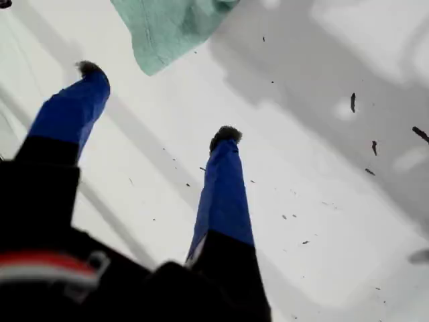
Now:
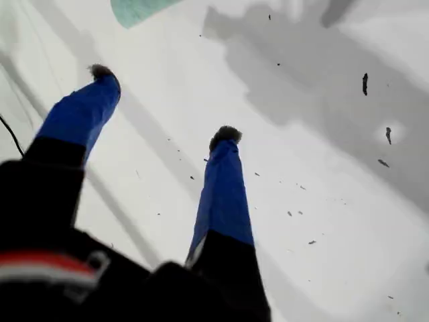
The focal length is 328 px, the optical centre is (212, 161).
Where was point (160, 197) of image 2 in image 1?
[156, 204]
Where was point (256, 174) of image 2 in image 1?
[252, 181]
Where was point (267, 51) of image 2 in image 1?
[260, 69]
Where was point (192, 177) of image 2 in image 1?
[188, 184]
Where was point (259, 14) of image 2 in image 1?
[252, 35]
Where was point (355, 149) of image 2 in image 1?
[344, 157]
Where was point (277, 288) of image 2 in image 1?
[273, 285]
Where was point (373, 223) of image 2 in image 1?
[362, 223]
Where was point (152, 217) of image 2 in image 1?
[147, 223]
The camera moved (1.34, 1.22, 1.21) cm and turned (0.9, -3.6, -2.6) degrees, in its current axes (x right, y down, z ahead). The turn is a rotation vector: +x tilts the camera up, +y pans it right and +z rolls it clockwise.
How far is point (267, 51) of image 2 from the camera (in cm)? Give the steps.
Match in image 1: (260, 69)
Lens distortion: small
With the camera's turn undone = (260, 69) rotated by (-0.9, 3.6, 2.6) degrees = (285, 76)
Disparity in y = 76 - 51 = 25 px
Pixels from centre = 76 - 161 = -85 px
Depth = (focal length * move down - pixels from centre * move ahead) / disparity = (328 * 1.22 - (-85) * 1.21) / 25 = (400.16 - (-102.85)) / 25 = 503.01 / 25 = 20.1 cm
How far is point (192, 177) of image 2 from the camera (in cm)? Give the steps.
Match in image 1: (188, 184)
Lens distortion: small
With the camera's turn undone = (188, 184) rotated by (-0.9, 3.6, 2.6) degrees = (207, 188)
Disparity in x = 207 - 192 = 15 px
Pixels from centre = 207 - 212 = -5 px
Depth = (focal length * move right - pixels from centre * move ahead) / disparity = (328 * 1.34 - (-5) * 1.21) / 15 = (439.52 - (-6.05)) / 15 = 445.57 / 15 = 29.7 cm
